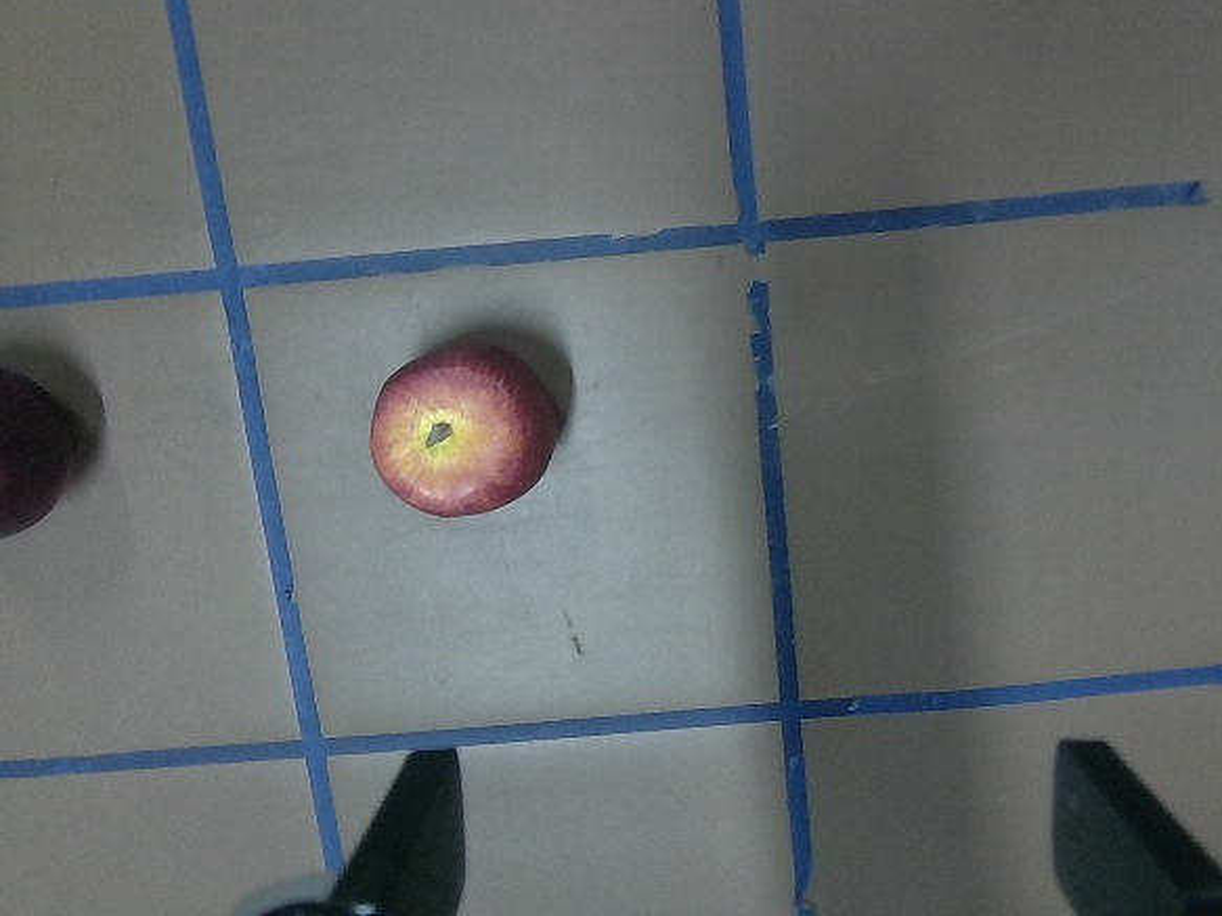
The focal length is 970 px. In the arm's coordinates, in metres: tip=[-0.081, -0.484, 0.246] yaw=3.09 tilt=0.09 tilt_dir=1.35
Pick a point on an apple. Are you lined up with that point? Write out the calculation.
Apple: at (464, 434)
Where the gripper would land: (716, 414)
Error right in the picture ≈ -0.104 m
Error up in the picture ≈ 0.006 m (measured parallel to the ground, though from here the point appears below the landing spot)
Picture right, in the arm's axes = (cos(yaw), sin(yaw)) = (cos(3.09), sin(3.09)) = (-0.999, 0.052)
Picture up, in the arm's axes = (-sin(yaw), cos(yaw)) = (-0.052, -0.999)
Move = error right × picture right + error up × picture up = -0.104 × (-0.999, 0.052) + 0.006 × (-0.052, -0.999) = (0.104, -0.011) m
Goal = tip + move = (-0.081, -0.484) + (0.104, -0.011) = (0.023, -0.495) m
Length of the move = √(0.104² + (-0.011)²) = 0.105 m
Lined up (within 0.02 m)? 0.105 ≥ 0.02, so no
